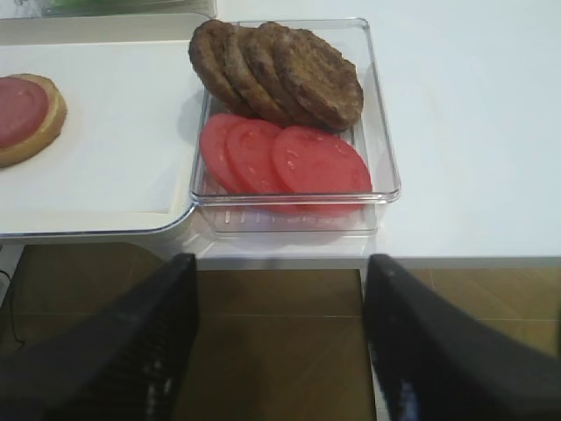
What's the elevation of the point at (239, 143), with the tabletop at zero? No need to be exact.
0.05 m

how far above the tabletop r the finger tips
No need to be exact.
0.15 m

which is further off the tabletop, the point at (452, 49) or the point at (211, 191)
The point at (211, 191)

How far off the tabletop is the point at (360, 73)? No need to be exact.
0.02 m

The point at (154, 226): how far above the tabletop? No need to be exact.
0.02 m

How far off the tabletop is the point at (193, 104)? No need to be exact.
0.00 m

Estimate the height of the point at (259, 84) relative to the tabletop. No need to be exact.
0.05 m

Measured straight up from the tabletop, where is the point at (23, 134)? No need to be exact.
0.02 m

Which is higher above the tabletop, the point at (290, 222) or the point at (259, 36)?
The point at (259, 36)

